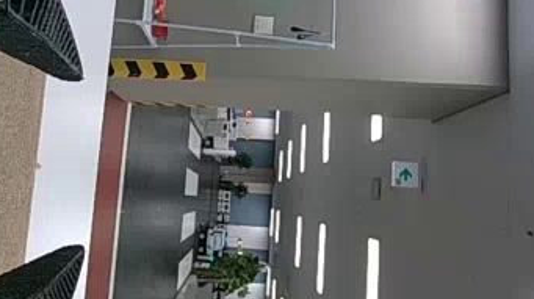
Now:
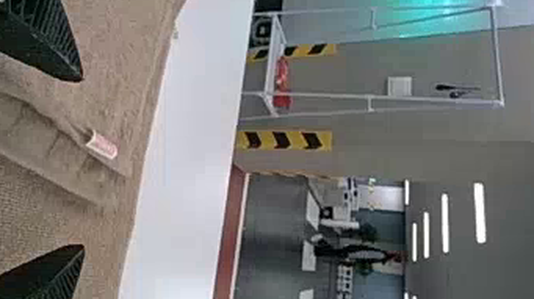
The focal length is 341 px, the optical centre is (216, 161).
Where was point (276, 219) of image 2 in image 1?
[159, 149]
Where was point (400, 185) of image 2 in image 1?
[272, 117]
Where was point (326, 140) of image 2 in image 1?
[201, 71]
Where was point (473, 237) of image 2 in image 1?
[320, 158]
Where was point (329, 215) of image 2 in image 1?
[210, 144]
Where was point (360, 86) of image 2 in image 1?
[232, 23]
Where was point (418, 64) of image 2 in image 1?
[280, 6]
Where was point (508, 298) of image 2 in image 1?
[337, 201]
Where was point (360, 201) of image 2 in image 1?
[238, 131]
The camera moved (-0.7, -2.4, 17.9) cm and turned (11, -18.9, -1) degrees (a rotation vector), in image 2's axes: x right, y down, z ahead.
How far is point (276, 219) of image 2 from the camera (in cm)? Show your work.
In image 1: (159, 149)
Lens distortion: small
Without the rotation = (159, 149) rotated by (-11, 18.9, 1) degrees = (272, 216)
Shift in x = 272 - 276 = -4 px, too small to triangulate
Depth by eye ≈ 431.0 cm
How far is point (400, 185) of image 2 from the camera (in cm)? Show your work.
In image 1: (272, 117)
Lens distortion: small
Without the rotation = (272, 117) rotated by (-11, 18.9, 1) degrees = (399, 184)
Shift in x = 399 - 400 = -1 px, too small to triangulate
Depth by eye ≈ 1165.6 cm
